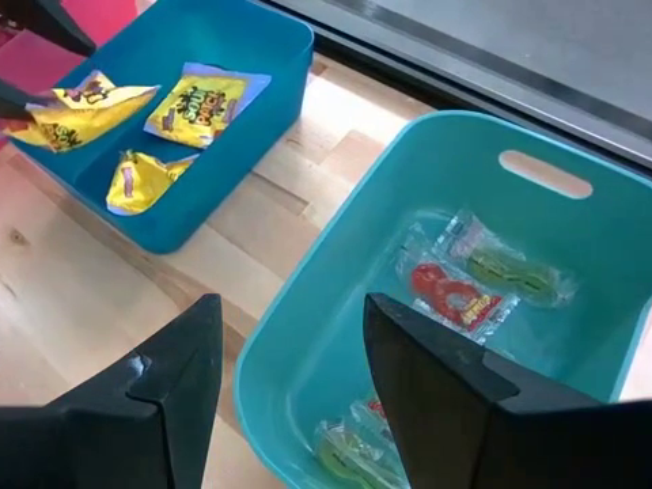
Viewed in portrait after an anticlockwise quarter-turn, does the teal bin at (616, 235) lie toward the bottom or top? Top.
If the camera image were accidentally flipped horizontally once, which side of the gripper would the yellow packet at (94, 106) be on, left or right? Right.
